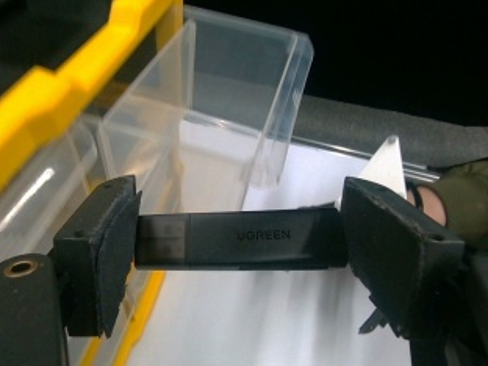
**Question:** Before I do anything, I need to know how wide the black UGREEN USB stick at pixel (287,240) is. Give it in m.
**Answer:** 0.014 metres

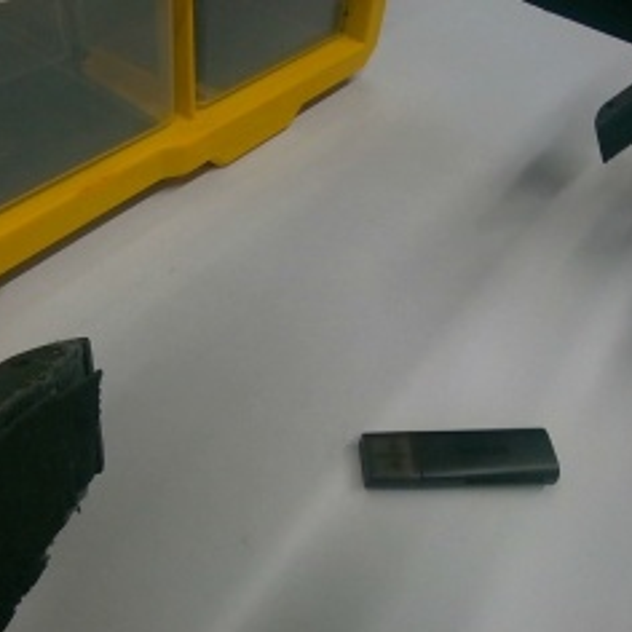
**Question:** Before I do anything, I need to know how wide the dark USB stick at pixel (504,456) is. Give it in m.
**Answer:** 0.015 metres

